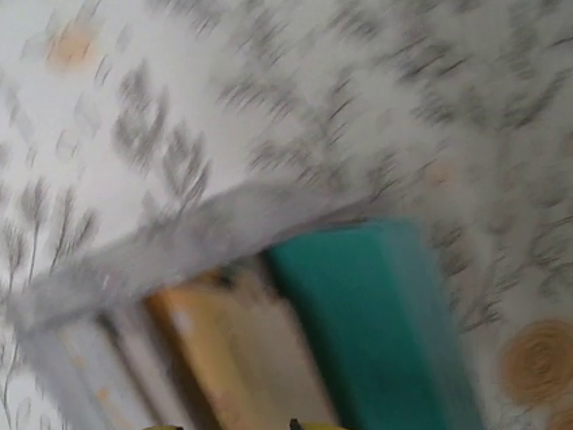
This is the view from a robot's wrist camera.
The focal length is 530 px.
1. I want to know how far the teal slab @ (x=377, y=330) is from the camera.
13 centimeters
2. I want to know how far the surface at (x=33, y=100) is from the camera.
16 centimeters
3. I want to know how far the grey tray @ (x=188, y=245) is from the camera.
17 centimeters
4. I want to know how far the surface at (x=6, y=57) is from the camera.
16 centimeters
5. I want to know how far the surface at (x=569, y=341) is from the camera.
23 centimeters
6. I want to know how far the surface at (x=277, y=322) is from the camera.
12 centimeters
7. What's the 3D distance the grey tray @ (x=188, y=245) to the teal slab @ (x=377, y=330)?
7 centimeters
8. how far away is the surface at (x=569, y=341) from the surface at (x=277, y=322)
16 centimeters
